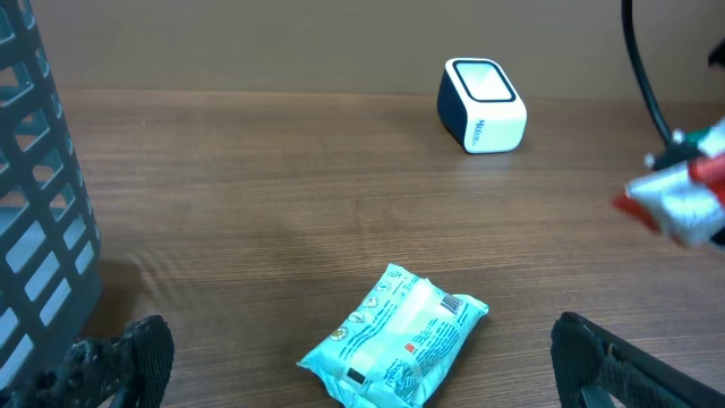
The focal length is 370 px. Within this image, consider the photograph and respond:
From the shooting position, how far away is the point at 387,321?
9.53 inches

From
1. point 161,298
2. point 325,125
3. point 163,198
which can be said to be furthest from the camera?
point 325,125

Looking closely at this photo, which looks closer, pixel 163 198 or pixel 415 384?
pixel 415 384

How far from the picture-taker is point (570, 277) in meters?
0.330

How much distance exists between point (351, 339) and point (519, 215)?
0.251 metres

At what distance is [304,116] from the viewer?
527 millimetres

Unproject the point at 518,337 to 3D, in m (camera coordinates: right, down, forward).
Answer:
(0.116, 0.099, 0.275)

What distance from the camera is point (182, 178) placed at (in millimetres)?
390

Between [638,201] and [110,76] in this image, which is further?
[110,76]

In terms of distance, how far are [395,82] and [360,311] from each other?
18.03 inches

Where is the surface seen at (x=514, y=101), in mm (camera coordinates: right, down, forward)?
(195, -135, 476)

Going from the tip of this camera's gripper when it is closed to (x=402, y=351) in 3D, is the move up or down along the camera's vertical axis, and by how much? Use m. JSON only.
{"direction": "down", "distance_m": 0.055}

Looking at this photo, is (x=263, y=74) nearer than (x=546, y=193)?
No

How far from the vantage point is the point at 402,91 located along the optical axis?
2.043 feet

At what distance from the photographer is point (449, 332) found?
240mm

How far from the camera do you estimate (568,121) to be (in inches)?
23.80

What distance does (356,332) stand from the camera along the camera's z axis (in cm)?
23.3

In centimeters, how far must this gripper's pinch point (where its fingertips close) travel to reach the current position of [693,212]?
13.5

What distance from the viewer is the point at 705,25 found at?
0.635 m

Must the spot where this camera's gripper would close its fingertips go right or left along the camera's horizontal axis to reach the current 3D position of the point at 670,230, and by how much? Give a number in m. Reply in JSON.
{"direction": "right", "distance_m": 0.121}

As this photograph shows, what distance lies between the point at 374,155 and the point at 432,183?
0.272 ft

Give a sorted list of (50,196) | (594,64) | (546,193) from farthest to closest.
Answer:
(594,64)
(546,193)
(50,196)

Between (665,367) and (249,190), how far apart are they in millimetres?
364

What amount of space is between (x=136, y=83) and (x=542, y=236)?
0.588m

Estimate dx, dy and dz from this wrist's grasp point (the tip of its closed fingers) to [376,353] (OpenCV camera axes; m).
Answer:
(0.008, 0.055, 0.124)

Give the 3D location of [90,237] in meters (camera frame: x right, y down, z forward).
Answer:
(-0.174, 0.020, 0.231)

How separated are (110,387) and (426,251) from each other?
0.948 feet
